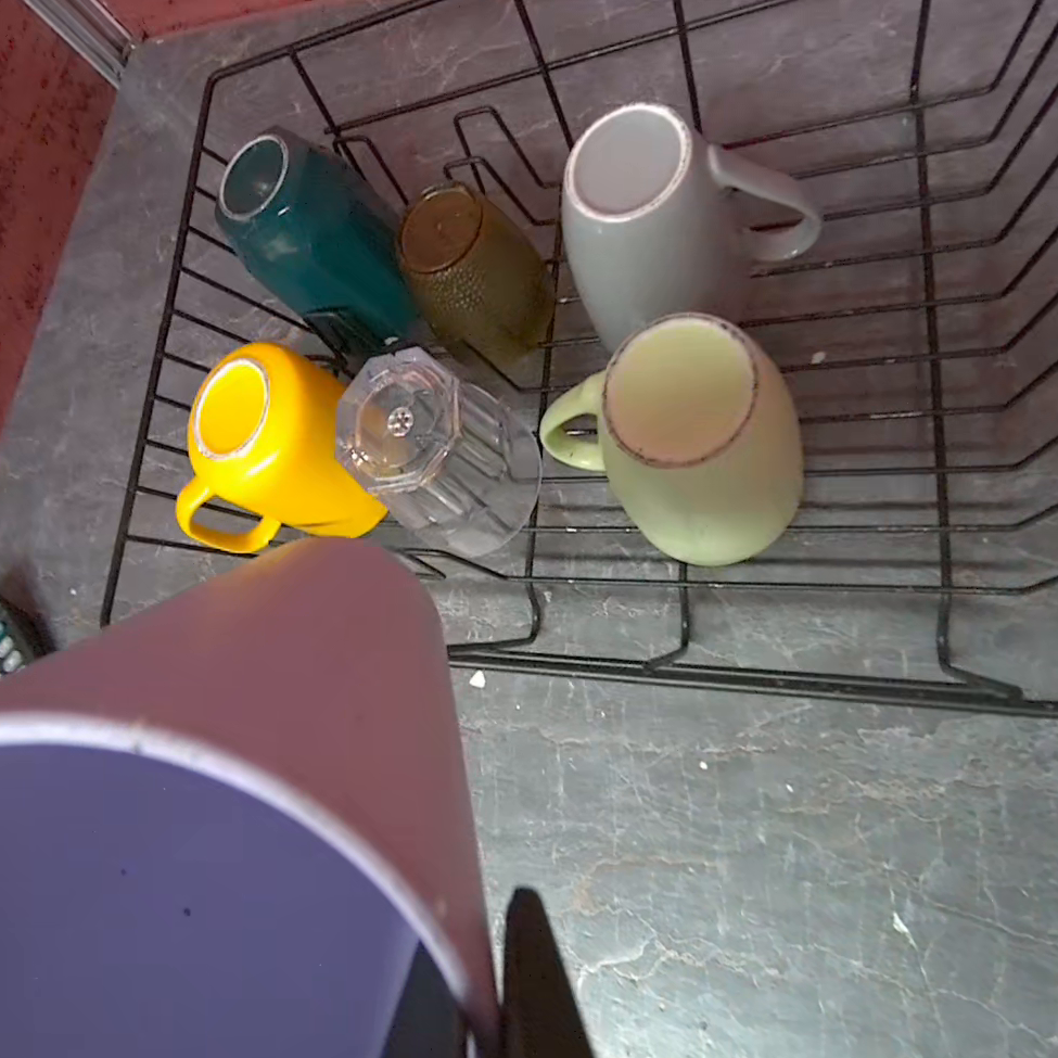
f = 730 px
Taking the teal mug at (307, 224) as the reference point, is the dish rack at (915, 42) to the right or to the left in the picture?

Right

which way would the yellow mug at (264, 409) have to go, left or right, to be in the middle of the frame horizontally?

Right

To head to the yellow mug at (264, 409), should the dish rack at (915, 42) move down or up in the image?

Down

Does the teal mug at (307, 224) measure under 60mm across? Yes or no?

No

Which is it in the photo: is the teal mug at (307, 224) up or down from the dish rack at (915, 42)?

Down

